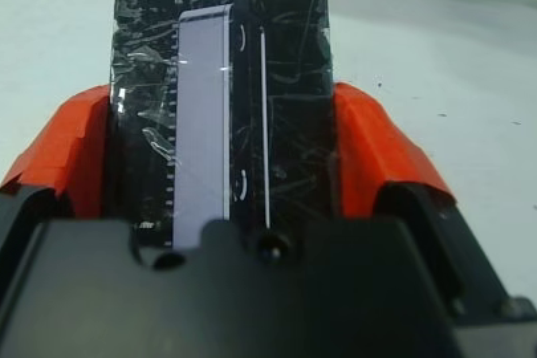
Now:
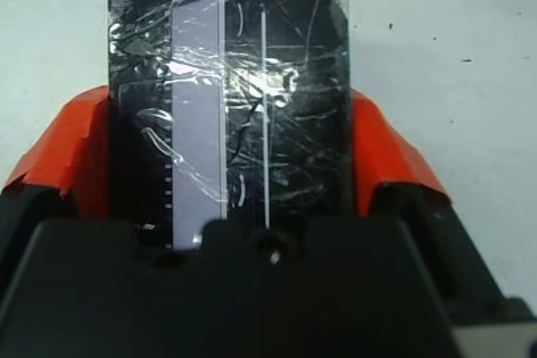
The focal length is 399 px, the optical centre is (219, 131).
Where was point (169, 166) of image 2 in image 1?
moved
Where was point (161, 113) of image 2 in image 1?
moved
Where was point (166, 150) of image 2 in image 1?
moved
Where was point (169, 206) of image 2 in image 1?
moved
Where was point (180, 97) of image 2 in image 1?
moved
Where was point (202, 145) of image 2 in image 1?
moved
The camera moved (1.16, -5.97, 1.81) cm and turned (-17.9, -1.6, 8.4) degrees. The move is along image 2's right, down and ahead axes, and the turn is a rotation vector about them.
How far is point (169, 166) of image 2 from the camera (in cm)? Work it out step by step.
Same point in image 1: it moved, so can't triangulate
Depth by eye ≈ 10.5 cm
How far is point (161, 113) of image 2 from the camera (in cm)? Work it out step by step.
Same point in image 1: it moved, so can't triangulate
Depth by eye ≈ 10.8 cm
